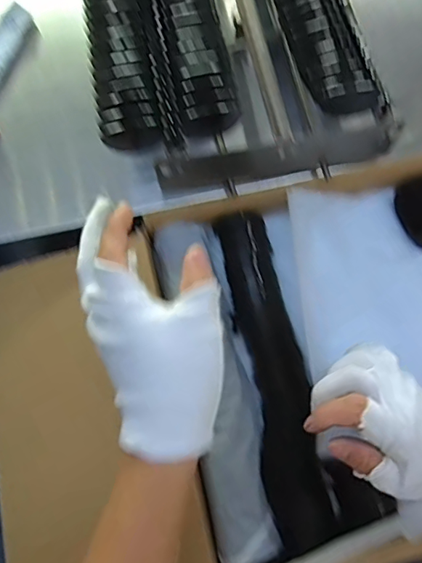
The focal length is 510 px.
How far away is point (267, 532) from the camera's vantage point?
0.411m

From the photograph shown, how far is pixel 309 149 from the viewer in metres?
0.446

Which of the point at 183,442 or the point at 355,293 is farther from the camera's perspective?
the point at 355,293

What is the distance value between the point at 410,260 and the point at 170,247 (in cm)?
23.3

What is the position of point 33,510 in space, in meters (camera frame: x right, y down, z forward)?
(-0.142, 0.183, 0.426)

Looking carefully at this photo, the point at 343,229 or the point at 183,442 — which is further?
the point at 343,229

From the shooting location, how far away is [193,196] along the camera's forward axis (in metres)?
0.470

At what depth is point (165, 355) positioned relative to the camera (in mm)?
286

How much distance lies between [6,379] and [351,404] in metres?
0.289

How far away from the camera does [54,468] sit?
0.442 metres

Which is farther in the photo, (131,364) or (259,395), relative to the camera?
(259,395)

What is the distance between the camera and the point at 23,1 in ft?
1.799

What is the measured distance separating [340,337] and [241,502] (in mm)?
165

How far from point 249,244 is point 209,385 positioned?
21.0 cm

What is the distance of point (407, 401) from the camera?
0.359m

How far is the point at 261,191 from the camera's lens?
1.504 ft

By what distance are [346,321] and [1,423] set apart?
1.027 ft

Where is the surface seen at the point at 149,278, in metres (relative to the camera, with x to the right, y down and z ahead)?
(-0.054, -0.004, 0.447)

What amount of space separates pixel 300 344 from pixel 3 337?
0.869 ft

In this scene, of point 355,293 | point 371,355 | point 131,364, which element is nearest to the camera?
point 131,364

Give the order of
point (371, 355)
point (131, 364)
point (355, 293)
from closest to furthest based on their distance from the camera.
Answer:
point (131, 364), point (371, 355), point (355, 293)

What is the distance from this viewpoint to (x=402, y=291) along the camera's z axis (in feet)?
1.564

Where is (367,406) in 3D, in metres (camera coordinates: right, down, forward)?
(0.107, 0.084, 0.349)
